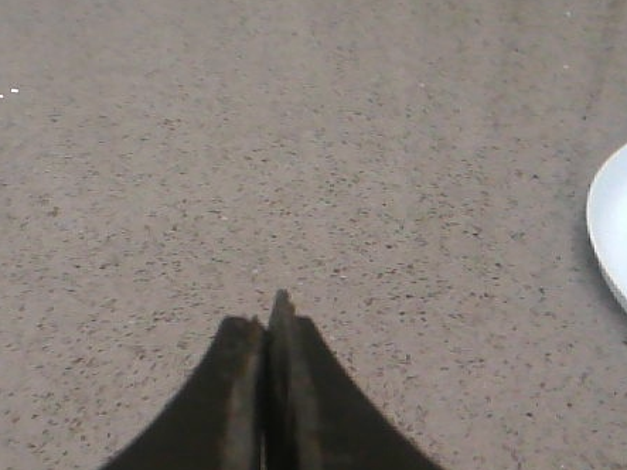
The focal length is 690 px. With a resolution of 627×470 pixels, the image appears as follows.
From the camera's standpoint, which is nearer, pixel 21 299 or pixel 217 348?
pixel 217 348

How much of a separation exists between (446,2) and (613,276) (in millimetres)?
309

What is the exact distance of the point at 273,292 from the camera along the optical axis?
34.3 cm

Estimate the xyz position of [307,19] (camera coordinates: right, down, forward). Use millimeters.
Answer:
(-4, -171, 546)

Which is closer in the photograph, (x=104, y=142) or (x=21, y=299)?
(x=21, y=299)

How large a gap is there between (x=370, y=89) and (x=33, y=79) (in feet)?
0.824

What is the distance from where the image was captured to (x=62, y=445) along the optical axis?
0.289m

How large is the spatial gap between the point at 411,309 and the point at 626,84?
234mm

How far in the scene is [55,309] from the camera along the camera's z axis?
0.342 metres

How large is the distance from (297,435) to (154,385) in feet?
0.785

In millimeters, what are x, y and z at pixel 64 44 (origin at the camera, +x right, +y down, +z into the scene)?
(-200, -153, 542)

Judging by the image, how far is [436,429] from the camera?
28.6 cm

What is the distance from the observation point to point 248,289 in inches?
13.56

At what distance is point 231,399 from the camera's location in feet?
0.282

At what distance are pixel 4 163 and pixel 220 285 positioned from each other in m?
0.186

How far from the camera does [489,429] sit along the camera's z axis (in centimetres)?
28.5

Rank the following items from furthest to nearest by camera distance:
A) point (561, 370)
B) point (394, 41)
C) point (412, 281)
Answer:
point (394, 41), point (412, 281), point (561, 370)

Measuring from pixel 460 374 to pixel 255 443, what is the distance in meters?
0.238

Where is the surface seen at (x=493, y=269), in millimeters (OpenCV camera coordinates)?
(87, 17, 345)

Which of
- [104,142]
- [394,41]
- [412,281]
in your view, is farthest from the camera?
[394,41]

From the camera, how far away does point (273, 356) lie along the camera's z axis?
110 millimetres

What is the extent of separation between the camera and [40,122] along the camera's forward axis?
1.521 feet
